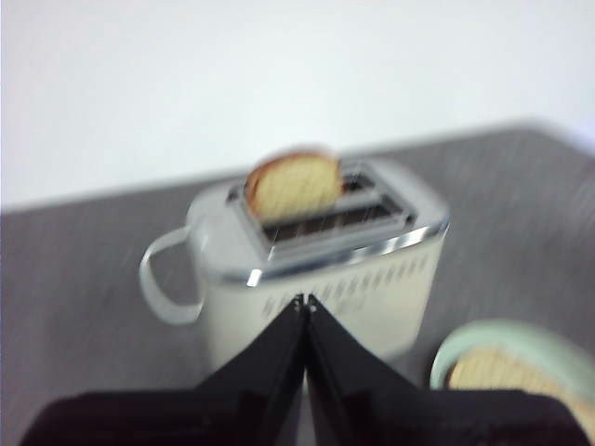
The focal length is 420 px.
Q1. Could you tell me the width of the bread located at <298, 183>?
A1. 0.062 metres

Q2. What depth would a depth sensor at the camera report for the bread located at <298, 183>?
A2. 0.433 metres

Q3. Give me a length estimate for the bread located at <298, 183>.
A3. 0.105 metres

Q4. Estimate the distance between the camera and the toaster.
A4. 0.374 metres

